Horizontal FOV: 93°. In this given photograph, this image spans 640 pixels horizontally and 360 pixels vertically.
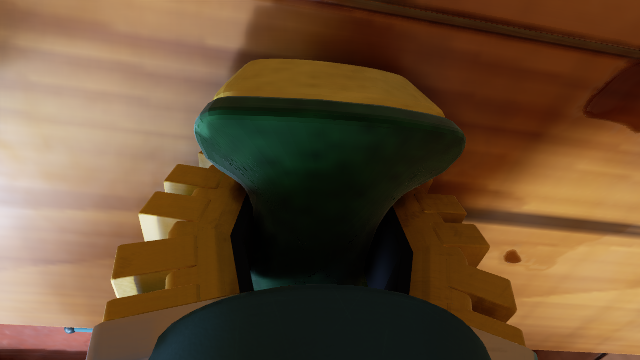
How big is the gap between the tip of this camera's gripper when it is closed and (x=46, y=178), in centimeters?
10.9

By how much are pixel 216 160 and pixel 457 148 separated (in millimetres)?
61

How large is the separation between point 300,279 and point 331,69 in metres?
0.060

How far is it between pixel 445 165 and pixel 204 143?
62 mm

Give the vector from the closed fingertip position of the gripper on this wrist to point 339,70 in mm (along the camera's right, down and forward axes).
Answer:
(7, -34, -40)

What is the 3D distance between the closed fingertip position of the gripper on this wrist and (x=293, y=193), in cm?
4.4

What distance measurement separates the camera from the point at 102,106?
0.108m

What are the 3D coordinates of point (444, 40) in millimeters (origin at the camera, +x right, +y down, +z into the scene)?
(40, -45, 99)

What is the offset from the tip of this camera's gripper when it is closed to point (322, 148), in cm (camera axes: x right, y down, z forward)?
(0.3, -1.3, -5.2)

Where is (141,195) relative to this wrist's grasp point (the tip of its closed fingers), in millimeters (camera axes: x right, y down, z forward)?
(-74, 0, 13)

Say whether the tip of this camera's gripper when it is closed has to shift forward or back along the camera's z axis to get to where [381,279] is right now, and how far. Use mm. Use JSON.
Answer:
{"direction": "back", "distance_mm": 25}

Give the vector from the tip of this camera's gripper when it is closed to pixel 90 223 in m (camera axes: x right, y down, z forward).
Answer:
(-0.102, 0.014, 0.021)

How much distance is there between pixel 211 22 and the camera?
0.094 m

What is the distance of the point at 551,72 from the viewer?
0.106 metres

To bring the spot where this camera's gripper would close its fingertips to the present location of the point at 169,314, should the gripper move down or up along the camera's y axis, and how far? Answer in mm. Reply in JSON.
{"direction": "down", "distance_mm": 17}

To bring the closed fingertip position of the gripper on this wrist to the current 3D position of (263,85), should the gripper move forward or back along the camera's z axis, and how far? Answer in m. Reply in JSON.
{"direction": "back", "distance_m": 0.048}

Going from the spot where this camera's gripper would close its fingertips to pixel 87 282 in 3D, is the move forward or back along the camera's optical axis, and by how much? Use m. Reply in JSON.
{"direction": "forward", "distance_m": 0.046}

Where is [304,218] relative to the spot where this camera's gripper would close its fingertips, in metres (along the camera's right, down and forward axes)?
(-0.002, 0.004, -0.040)

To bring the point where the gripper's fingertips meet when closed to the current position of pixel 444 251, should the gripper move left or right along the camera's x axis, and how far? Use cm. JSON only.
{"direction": "right", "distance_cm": 3.5}

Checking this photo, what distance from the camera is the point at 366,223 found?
0.084 m
